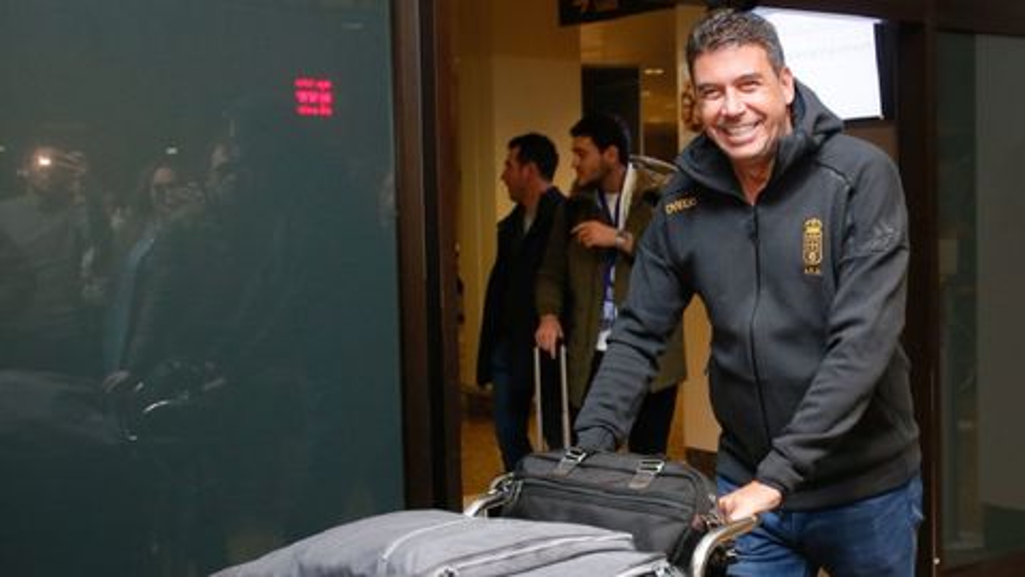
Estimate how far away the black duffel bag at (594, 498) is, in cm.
196.9
